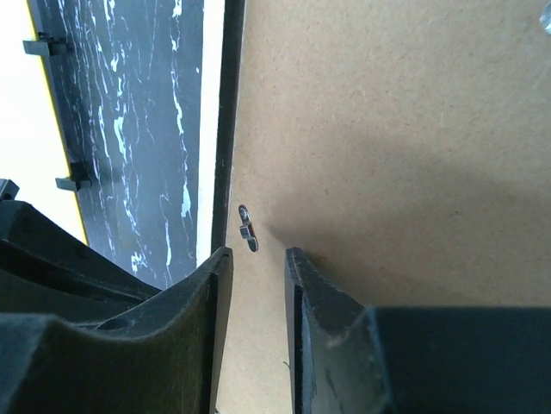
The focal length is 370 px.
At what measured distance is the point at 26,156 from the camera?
44.1 cm

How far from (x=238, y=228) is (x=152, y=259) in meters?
0.191

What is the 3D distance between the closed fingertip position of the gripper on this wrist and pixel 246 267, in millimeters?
44

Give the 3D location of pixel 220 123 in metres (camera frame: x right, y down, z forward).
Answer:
(-0.024, -0.037, 0.165)

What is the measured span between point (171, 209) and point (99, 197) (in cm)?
23.0

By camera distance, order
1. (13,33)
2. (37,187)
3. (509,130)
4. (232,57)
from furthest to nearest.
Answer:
1. (37,187)
2. (13,33)
3. (232,57)
4. (509,130)

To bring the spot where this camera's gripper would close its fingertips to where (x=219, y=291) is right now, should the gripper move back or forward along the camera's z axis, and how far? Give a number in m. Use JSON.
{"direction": "back", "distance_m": 0.040}

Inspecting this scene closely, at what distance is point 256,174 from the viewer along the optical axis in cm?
16.3

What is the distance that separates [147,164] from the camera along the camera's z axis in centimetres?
29.4

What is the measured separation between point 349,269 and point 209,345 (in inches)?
2.32

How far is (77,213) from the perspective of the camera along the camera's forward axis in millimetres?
478

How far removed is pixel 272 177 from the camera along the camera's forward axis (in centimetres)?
15.4

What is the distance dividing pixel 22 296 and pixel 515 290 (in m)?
0.195

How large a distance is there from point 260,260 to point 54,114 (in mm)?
365

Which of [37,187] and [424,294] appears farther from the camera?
[37,187]

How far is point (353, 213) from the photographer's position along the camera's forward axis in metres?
0.124

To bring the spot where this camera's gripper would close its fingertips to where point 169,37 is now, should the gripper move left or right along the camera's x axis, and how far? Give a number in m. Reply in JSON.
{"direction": "left", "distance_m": 0.053}

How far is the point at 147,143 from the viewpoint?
0.282 meters

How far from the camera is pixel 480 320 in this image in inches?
1.29

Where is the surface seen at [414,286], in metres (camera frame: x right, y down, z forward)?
(0.042, 0.024, 0.113)

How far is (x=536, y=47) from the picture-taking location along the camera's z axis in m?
0.076

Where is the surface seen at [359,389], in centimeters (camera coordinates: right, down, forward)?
(0.9, 2.0, 4.1)

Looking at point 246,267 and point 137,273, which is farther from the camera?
point 137,273

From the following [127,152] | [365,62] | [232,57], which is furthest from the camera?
[127,152]

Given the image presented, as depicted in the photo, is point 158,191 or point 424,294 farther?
point 158,191

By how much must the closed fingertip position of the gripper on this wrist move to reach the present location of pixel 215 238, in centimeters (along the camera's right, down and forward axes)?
(-2.5, -0.2, 5.4)

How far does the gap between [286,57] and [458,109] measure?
64 mm
